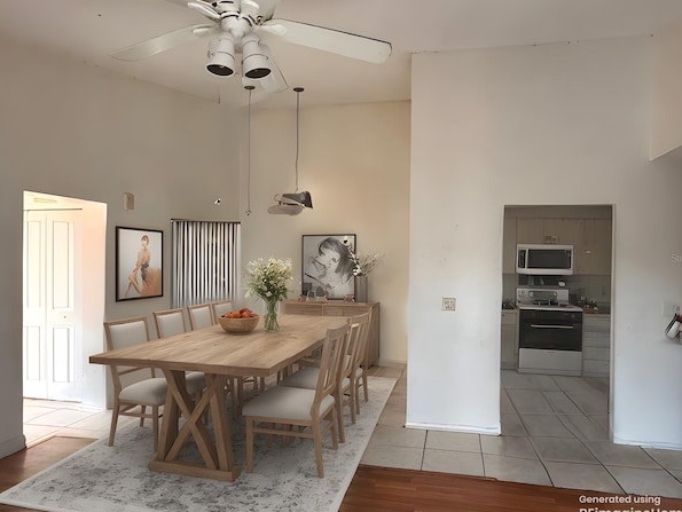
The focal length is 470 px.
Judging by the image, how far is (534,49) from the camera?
3703 millimetres

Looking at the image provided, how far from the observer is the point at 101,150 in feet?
14.2

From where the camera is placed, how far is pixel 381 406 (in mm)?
4406

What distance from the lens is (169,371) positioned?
2.99 meters

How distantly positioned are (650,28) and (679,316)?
6.94ft

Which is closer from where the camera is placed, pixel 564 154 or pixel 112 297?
pixel 564 154

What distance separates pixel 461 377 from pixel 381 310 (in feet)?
7.44

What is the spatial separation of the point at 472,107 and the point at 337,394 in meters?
2.51

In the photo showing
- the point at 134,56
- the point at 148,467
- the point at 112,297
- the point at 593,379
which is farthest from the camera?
the point at 593,379

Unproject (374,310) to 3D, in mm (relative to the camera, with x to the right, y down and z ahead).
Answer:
(412, 680, 5795)

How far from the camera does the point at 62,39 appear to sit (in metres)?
3.66

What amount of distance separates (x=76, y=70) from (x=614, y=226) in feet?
15.1

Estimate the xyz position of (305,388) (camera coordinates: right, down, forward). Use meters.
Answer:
(-0.27, 1.01, 3.58)

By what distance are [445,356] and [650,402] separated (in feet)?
5.10

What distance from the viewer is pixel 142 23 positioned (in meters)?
3.41

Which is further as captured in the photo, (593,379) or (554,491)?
(593,379)

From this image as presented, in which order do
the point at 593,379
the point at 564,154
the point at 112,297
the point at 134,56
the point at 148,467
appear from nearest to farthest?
the point at 134,56
the point at 148,467
the point at 564,154
the point at 112,297
the point at 593,379

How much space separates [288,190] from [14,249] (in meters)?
3.33

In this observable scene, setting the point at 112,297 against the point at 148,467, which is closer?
the point at 148,467

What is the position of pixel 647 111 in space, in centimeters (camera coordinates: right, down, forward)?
(232, -109, 352)

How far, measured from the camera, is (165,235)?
505cm

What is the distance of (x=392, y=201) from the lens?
19.5 feet

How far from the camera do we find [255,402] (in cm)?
310
